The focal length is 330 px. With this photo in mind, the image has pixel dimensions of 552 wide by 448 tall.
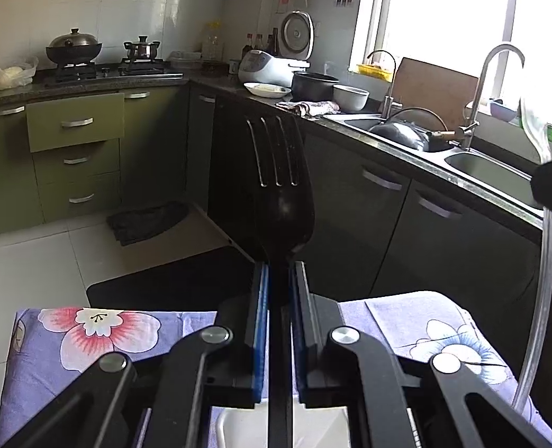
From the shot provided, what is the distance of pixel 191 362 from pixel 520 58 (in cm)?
111.2

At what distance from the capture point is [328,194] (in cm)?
102.7

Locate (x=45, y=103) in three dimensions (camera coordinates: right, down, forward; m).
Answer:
(-0.986, -0.487, 1.059)

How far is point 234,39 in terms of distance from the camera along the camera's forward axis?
6.255ft

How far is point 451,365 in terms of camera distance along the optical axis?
66 millimetres

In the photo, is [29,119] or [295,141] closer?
[295,141]

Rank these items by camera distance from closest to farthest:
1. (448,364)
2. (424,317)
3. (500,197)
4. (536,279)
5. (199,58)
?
(448,364), (424,317), (536,279), (500,197), (199,58)

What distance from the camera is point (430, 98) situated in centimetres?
113.8

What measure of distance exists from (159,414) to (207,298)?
1.348 m

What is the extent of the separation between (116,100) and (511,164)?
166.1 cm

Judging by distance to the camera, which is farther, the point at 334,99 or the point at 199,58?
the point at 199,58

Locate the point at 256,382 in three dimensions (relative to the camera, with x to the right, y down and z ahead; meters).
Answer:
(-0.005, 0.038, 0.072)

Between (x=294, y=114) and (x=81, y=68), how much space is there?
1251mm

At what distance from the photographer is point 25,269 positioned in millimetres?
1235

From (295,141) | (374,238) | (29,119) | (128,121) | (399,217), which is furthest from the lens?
(128,121)

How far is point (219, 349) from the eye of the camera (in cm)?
7.8

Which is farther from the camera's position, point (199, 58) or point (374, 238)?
point (199, 58)

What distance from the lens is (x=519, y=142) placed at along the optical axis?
36.91 inches

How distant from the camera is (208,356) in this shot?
0.246 ft

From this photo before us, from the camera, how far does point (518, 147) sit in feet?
3.102

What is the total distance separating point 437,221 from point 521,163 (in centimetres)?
57.1

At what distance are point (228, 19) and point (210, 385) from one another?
2.359 meters

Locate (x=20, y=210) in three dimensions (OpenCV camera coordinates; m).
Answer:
(-1.299, -0.035, 1.285)
